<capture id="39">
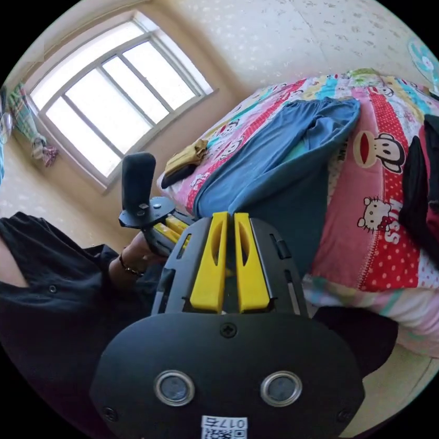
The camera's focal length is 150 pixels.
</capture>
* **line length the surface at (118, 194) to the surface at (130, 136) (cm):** 73
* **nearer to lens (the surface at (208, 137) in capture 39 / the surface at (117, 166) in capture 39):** surface at (208, 137) in capture 39
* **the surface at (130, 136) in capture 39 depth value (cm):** 147
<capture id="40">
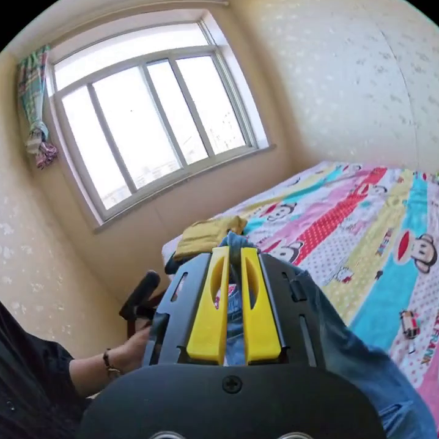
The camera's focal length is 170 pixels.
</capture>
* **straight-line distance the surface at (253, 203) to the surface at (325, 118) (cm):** 126
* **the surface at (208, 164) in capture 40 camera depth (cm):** 178
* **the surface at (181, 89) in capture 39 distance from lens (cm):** 157
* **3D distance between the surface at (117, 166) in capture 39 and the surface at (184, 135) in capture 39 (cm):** 91
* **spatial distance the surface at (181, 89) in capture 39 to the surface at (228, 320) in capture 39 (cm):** 249
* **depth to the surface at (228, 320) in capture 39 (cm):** 5
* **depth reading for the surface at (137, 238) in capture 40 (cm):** 152
